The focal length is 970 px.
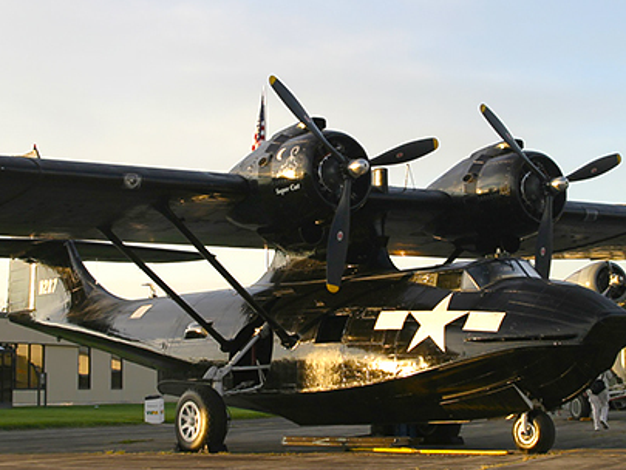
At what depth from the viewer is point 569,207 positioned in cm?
1729

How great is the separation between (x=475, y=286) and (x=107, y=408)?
98.2 ft

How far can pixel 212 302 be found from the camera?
58.0 ft

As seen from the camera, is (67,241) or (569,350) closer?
(569,350)

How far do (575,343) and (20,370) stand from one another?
39.2 m

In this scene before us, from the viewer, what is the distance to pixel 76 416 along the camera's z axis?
31703 millimetres

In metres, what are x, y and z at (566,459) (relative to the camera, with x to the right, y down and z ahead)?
(3.51, 3.11, 13.32)

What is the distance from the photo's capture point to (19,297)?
21.7 m

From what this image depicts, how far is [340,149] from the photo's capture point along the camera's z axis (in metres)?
14.3

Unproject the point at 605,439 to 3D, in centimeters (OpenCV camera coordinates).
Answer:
(553, 388, 1819)

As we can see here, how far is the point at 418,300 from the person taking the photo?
46.0 ft

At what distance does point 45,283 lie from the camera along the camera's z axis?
21213 millimetres

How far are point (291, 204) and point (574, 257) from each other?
32.8 feet

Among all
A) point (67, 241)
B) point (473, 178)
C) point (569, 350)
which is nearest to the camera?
point (569, 350)

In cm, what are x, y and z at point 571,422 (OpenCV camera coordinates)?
(690, 502, 2571)

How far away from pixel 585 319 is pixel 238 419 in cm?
1995

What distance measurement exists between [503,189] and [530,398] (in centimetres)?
371

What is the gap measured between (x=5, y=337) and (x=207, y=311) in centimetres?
3267

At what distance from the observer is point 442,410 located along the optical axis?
45.2 feet

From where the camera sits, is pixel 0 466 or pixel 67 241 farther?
pixel 67 241

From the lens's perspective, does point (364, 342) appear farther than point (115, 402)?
No

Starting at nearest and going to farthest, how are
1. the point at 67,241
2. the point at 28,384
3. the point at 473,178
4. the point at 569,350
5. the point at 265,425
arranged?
the point at 569,350
the point at 473,178
the point at 67,241
the point at 265,425
the point at 28,384

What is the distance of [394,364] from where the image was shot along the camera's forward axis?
45.0 ft
